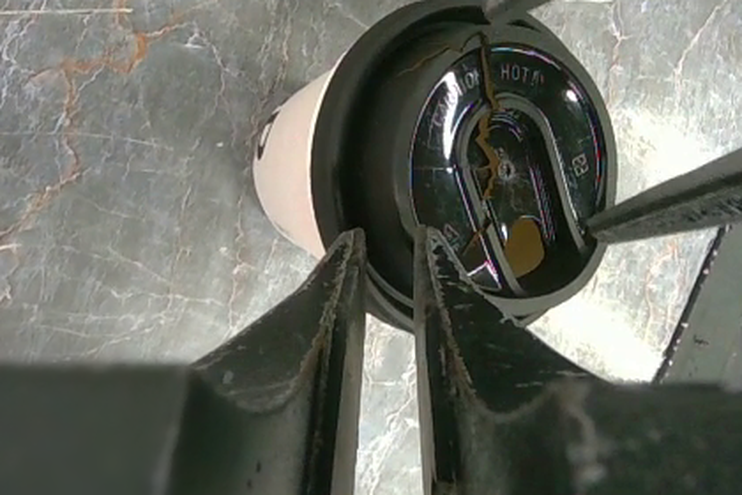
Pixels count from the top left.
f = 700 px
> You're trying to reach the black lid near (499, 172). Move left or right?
Right
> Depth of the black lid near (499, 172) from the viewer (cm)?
17.3 cm
